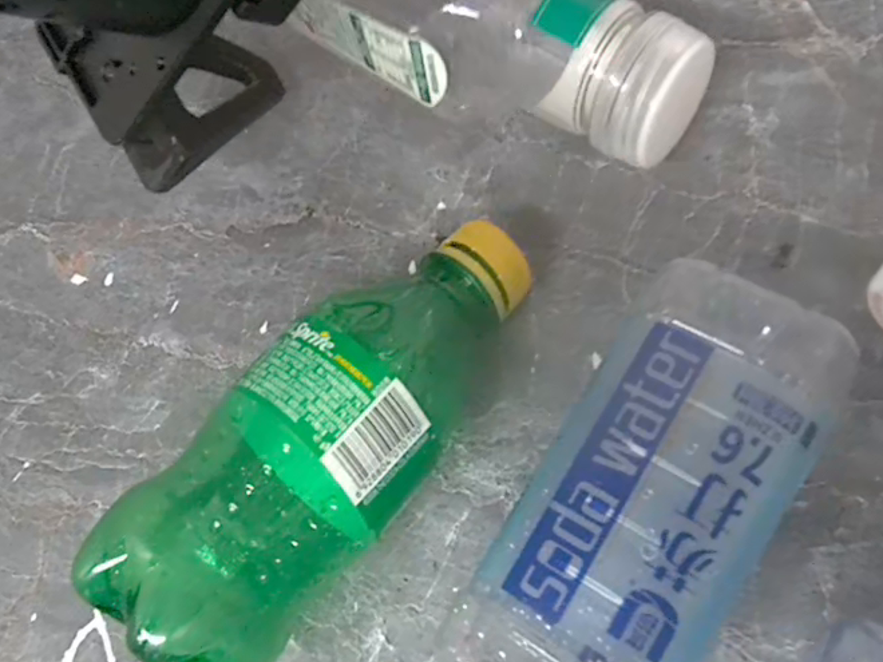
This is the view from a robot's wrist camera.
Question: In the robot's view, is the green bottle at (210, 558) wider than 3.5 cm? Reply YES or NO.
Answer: YES

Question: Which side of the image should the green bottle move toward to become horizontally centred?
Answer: right

